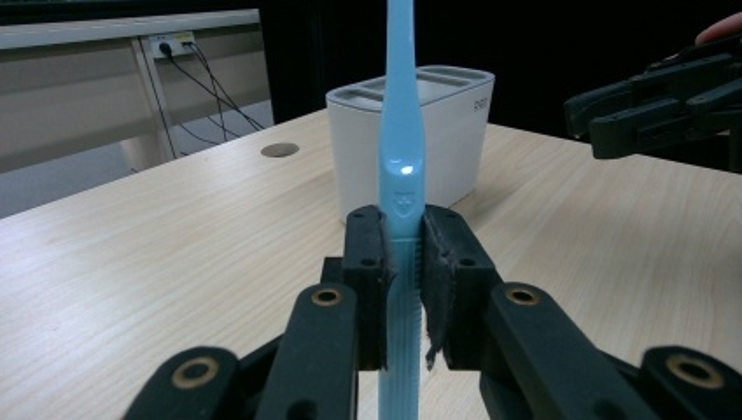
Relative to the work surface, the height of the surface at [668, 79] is 13.4 cm.
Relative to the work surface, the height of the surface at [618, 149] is 10.7 cm.
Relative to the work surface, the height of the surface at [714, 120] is 12.4 cm.
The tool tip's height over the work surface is 12.1 cm.
